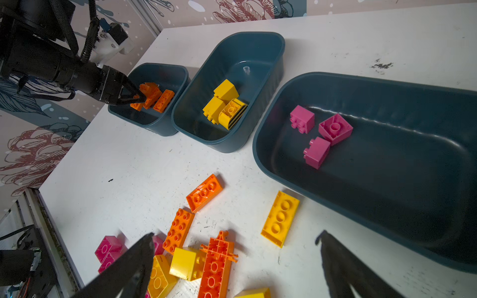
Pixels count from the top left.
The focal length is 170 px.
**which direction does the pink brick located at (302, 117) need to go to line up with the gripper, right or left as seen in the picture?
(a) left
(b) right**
(a)

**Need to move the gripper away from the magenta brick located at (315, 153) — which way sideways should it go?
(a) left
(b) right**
(a)

